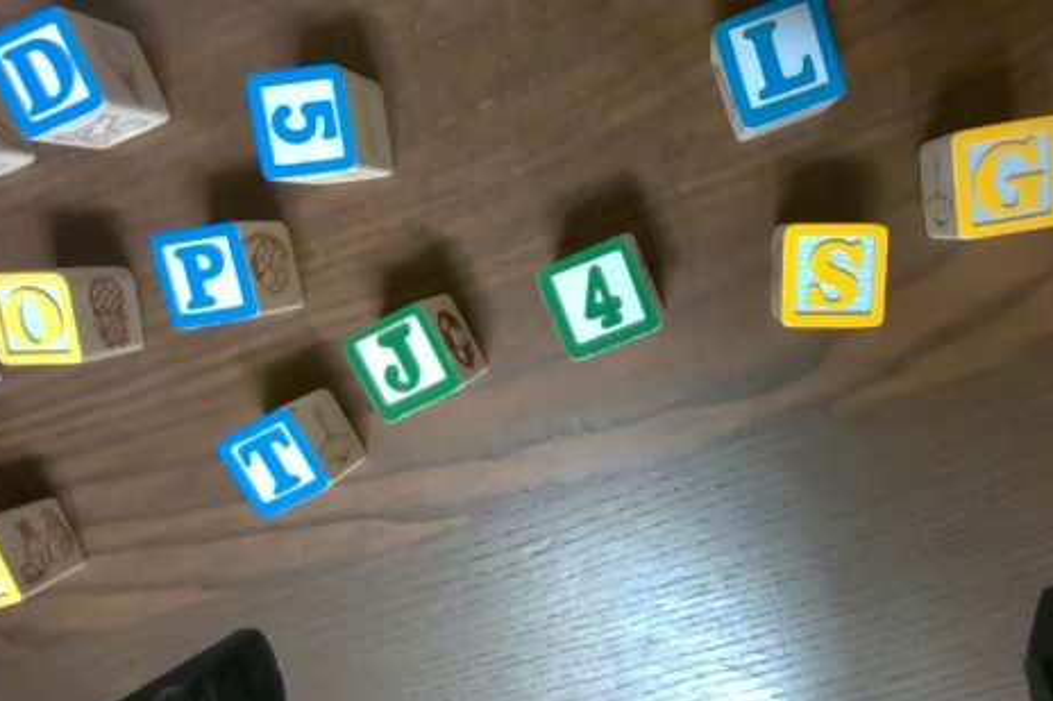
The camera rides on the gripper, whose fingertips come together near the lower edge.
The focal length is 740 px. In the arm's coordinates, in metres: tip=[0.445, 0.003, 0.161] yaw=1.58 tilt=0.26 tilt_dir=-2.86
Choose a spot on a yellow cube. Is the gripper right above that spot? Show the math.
Yellow cube: at (992, 169)
Where the gripper would land: (667, 418)
Error right in the picture ≈ 0.092 m
Error up in the picture ≈ 0.080 m
Picture right, in the arm's axes = (cos(yaw), sin(yaw)) = (cos(1.58), sin(1.58)) = (-0.009, 1.000)
Picture up, in the arm's axes = (-sin(yaw), cos(yaw)) = (-1.000, -0.009)
Move = error right * picture right + error up * picture up = 0.092 * (-0.009, 1.000) + 0.080 * (-1.000, -0.009) = (-0.081, 0.091) m
New position = tip + move = (0.445, 0.003) + (-0.081, 0.091) = (0.364, 0.094) m
Distance to move = sqrt((-0.081)^2 + 0.091^2) = 0.122 m
Lined up (within 0.02 m)? 0.122 >= 0.02, so no
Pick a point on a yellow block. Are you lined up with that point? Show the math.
Yellow block: at (26, 296)
Where the gripper would land: (667, 418)
Error right in the picture ≈ -0.207 m
Error up in the picture ≈ 0.044 m
Picture right, in the arm's axes = (cos(yaw), sin(yaw)) = (cos(1.58), sin(1.58)) = (-0.009, 1.000)
Picture up, in the arm's axes = (-sin(yaw), cos(yaw)) = (-1.000, -0.009)
Move = error right * picture right + error up * picture up = -0.207 * (-0.009, 1.000) + 0.044 * (-1.000, -0.009) = (-0.042, -0.207) m
New position = tip + move = (0.445, 0.003) + (-0.042, -0.207) = (0.403, -0.204) m
Distance to move = sqrt((-0.042)^2 + (-0.207)^2) = 0.211 m
Lined up (within 0.02 m)? 0.211 >= 0.02, so no
